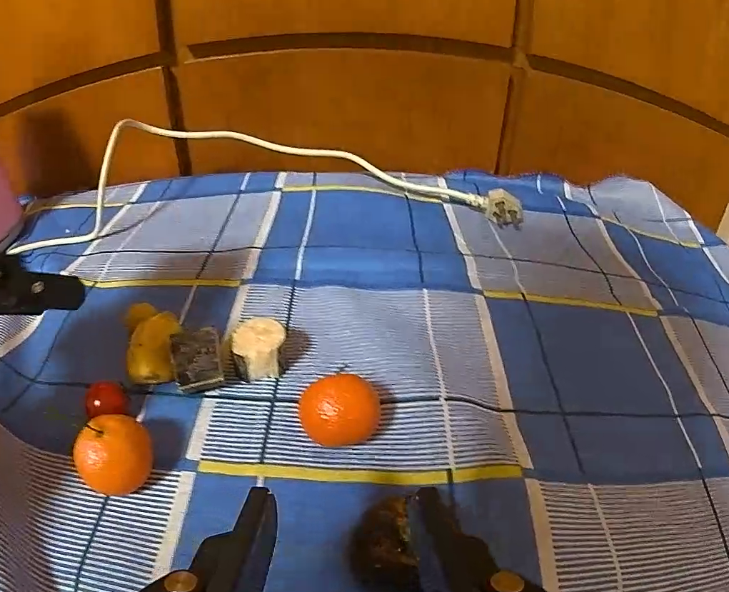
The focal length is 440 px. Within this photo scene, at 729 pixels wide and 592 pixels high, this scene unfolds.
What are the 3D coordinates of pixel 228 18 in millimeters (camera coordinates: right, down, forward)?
(-137, -310, 391)

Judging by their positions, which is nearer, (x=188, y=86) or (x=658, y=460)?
(x=658, y=460)

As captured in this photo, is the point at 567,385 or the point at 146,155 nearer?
the point at 567,385

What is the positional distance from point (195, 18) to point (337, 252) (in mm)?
322

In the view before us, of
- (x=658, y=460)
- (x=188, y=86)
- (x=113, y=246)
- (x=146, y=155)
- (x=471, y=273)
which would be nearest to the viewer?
(x=658, y=460)

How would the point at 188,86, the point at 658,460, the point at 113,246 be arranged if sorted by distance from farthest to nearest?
the point at 188,86 > the point at 113,246 > the point at 658,460

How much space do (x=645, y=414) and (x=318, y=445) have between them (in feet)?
0.677

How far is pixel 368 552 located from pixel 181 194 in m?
0.413

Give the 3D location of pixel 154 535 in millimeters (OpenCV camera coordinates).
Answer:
(-96, 105, 160)

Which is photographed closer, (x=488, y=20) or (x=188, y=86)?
(x=488, y=20)

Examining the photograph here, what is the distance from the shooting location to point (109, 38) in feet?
1.261

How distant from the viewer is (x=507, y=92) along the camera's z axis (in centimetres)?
44.4

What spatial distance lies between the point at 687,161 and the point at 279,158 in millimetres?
537

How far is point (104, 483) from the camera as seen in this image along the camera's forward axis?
6.41 inches

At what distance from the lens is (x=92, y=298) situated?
29.7 cm

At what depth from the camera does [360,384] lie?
203 mm

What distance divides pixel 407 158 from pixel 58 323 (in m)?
0.398

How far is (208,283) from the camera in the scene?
31.5 cm

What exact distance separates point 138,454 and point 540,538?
0.189 metres

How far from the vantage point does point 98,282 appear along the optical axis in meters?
0.314

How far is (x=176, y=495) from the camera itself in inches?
7.08

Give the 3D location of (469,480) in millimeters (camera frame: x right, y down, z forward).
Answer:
(52, 87, 193)

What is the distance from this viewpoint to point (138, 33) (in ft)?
1.271
